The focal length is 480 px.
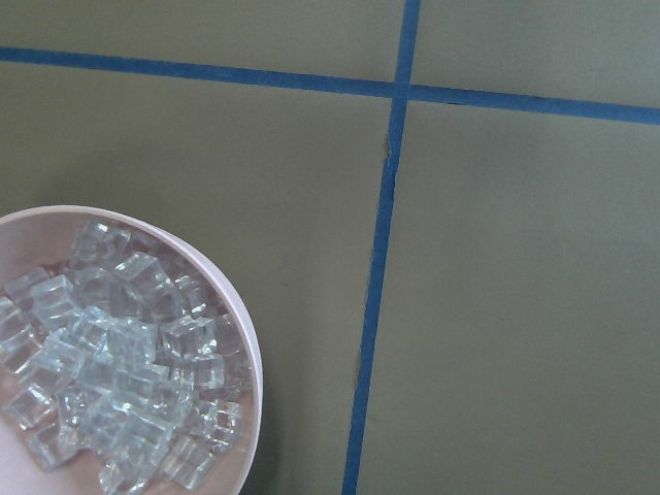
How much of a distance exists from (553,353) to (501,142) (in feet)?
0.477

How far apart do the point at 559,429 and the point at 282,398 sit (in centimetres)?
19.2

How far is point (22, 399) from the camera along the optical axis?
0.291 m

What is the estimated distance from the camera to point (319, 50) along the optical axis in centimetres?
31.9

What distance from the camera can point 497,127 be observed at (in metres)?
0.312

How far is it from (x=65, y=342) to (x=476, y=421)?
27.1 cm

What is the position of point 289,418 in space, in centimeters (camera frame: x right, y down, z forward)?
(-3.0, 12.3, 34.2)

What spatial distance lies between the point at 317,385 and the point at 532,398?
0.148 metres

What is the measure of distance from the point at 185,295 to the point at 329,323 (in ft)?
0.337

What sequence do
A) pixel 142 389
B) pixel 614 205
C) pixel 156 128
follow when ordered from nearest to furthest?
pixel 142 389, pixel 614 205, pixel 156 128

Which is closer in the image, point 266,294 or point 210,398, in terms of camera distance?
point 210,398

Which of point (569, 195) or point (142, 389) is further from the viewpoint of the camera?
point (569, 195)

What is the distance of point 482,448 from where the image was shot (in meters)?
0.331

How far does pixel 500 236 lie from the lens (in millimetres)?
318

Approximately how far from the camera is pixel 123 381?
0.279 metres

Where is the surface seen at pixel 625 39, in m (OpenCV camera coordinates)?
(0.186, -0.131, 0.300)

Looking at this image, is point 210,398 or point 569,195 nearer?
point 210,398

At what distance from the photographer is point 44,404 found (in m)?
0.290

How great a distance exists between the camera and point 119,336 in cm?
27.9

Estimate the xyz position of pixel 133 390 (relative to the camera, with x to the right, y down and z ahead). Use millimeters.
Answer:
(-116, 85, 279)

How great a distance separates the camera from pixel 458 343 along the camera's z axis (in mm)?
327

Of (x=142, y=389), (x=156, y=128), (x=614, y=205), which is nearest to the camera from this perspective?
(x=142, y=389)

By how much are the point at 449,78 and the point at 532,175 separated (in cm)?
8.4
